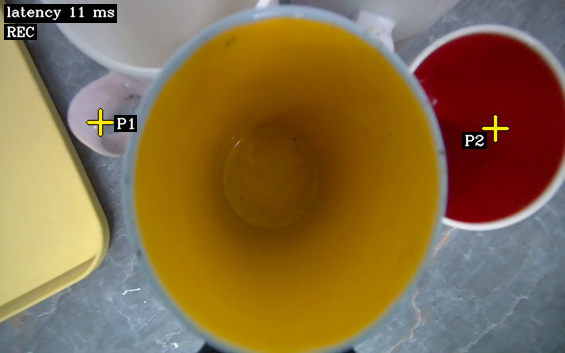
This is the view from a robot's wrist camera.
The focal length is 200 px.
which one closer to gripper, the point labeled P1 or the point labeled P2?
The point labeled P1.
